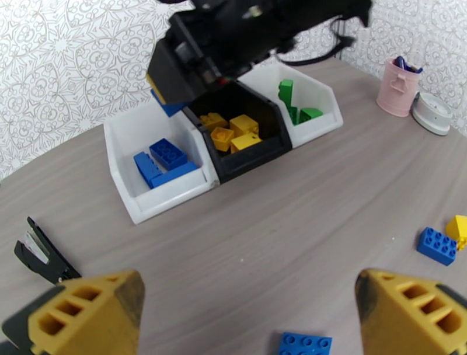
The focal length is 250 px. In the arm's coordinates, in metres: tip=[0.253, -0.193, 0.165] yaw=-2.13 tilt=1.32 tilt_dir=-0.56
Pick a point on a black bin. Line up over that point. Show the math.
Black bin: pixel (251, 161)
Where the gripper would land: (248, 338)
Error right in the picture ≈ 0.007 m
Error up in the picture ≈ 0.215 m
Picture right, in the arm's axes = (cos(yaw), sin(yaw)) = (cos(-2.13), sin(-2.13)) = (-0.531, -0.848)
Picture up, in the arm's axes = (-sin(yaw), cos(yaw)) = (0.848, -0.531)
Move = error right × picture right + error up × picture up = 0.007 × (-0.531, -0.848) + 0.215 × (0.848, -0.531) = (0.179, -0.120) m
New position = tip + move = (0.253, -0.193) + (0.179, -0.120) = (0.432, -0.313) m
Distance to move = √(0.179² + (-0.120)²) = 0.216 m
Already lined up (within 0.02 m)? 0.216 ≥ 0.02, so no
